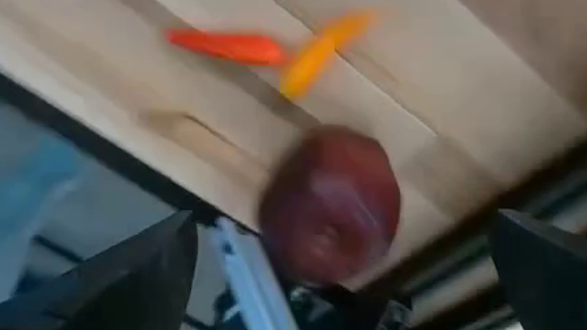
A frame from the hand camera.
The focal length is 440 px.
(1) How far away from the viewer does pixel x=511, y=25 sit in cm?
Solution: approximately 18.5 centimetres
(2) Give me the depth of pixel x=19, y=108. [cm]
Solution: approximately 25.9 centimetres
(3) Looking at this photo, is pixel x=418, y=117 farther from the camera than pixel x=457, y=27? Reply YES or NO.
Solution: YES
